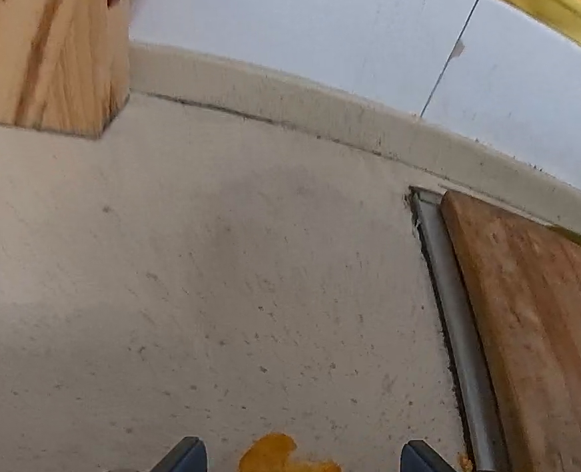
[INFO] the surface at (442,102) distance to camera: 40.3 cm.
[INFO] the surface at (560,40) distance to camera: 35.6 cm.
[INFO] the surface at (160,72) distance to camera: 38.1 cm.
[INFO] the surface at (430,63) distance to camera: 38.4 cm.
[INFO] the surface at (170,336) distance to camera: 20.9 cm.
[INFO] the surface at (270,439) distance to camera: 16.3 cm.
